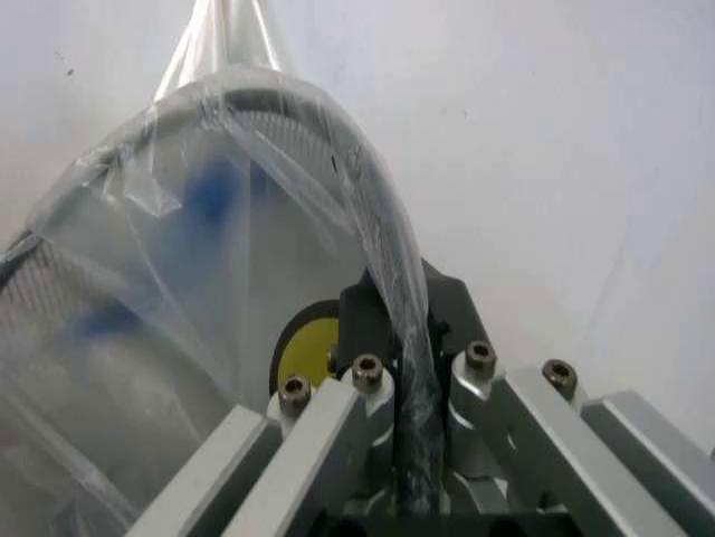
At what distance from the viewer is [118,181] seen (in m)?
0.166

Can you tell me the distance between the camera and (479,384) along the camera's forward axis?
0.088 meters

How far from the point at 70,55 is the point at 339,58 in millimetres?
350

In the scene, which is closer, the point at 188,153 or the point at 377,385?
the point at 377,385

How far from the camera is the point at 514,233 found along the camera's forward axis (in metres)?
0.328

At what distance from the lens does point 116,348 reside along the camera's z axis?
0.182 meters

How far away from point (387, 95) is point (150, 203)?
0.760 feet

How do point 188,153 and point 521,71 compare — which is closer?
point 188,153

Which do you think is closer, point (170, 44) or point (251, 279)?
point (251, 279)

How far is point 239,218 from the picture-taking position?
16.4 centimetres

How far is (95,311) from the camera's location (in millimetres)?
179

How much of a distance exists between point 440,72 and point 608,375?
10.20 inches

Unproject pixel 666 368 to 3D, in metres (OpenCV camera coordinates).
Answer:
(0.277, 0.065, 0.314)

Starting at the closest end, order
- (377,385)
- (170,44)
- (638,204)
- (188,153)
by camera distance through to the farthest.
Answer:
(377,385)
(188,153)
(638,204)
(170,44)

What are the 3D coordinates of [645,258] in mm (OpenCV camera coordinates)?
(247, -8, 301)

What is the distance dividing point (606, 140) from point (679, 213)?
7.3 cm

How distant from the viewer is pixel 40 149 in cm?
48.6

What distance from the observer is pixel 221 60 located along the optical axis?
0.354 m

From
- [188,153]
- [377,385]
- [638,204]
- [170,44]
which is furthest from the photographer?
[170,44]

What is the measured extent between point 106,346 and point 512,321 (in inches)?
12.73

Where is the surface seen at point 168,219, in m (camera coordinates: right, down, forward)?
(-0.087, -0.018, 0.169)

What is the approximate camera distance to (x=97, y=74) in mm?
431

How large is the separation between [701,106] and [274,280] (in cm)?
32.8
